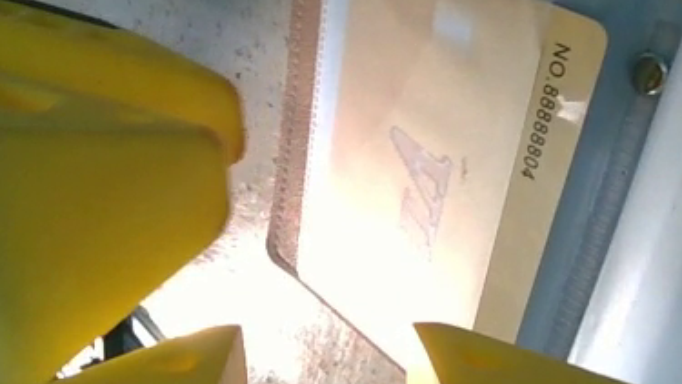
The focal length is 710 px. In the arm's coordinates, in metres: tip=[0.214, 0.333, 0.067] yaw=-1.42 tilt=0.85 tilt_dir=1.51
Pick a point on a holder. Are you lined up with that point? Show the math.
Holder: pixel (313, 70)
Spot straight below the gripper: (530, 238)
Offset right in the picture ≈ -0.059 m
Offset up in the picture ≈ 0.018 m
Picture right, in the arm's axes = (cos(yaw), sin(yaw)) = (cos(-1.42), sin(-1.42)) = (0.150, -0.989)
Picture up, in the arm's axes = (-sin(yaw), cos(yaw)) = (0.989, 0.150)
Move = offset right × picture right + offset up × picture up = -0.059 × (0.150, -0.989) + 0.018 × (0.989, 0.150) = (0.009, 0.061) m
Target = tip + move = (0.214, 0.333) + (0.009, 0.061) = (0.223, 0.394) m
Length of the move = √(0.009² + 0.061²) = 0.062 m
Lined up (within 0.02 m)? 0.062 ≥ 0.02, so no
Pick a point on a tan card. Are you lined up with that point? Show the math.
Tan card: pixel (441, 144)
Spot straight below the gripper: (530, 238)
Offset right in the picture ≈ -0.020 m
Offset up in the picture ≈ 0.012 m
Picture right, in the arm's axes = (cos(yaw), sin(yaw)) = (cos(-1.42), sin(-1.42)) = (0.150, -0.989)
Picture up, in the arm's axes = (-sin(yaw), cos(yaw)) = (0.989, 0.150)
Move = offset right × picture right + offset up × picture up = -0.020 × (0.150, -0.989) + 0.012 × (0.989, 0.150) = (0.009, 0.022) m
Target = tip + move = (0.214, 0.333) + (0.009, 0.022) = (0.223, 0.355) m
Length of the move = √(0.009² + 0.022²) = 0.024 m
Lined up (within 0.02 m)? 0.024 ≥ 0.02, so no
